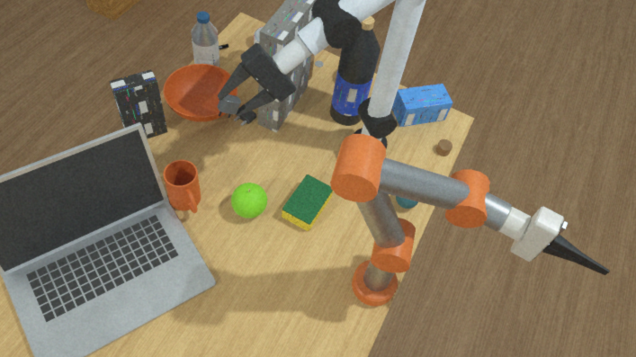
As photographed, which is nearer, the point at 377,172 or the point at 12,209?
the point at 377,172

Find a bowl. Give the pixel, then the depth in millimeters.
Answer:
(196, 91), 1374 millimeters

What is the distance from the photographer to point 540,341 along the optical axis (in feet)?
6.722

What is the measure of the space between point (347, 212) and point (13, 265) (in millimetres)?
686

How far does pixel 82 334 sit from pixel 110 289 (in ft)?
0.308

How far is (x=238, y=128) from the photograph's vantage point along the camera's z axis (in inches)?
52.43

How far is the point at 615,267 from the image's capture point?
2267 mm

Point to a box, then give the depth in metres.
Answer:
[139,102], 1.178 metres

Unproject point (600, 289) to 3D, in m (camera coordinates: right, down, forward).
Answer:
(1.201, 0.470, 2.201)

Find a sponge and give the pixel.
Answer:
(307,202)

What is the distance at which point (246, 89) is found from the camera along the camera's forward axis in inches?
55.29

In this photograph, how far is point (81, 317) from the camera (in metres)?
1.030

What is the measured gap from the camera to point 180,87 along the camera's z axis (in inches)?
53.29

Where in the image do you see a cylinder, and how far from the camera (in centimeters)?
(443, 147), 133.2 centimeters

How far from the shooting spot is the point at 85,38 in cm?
266.8

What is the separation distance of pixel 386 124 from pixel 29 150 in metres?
1.738

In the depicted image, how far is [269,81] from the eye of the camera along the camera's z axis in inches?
38.38

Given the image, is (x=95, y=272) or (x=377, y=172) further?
(x=95, y=272)

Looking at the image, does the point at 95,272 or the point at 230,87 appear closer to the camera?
the point at 230,87

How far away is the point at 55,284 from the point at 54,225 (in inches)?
4.53

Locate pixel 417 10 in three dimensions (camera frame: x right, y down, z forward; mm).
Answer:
(180, -304, 945)
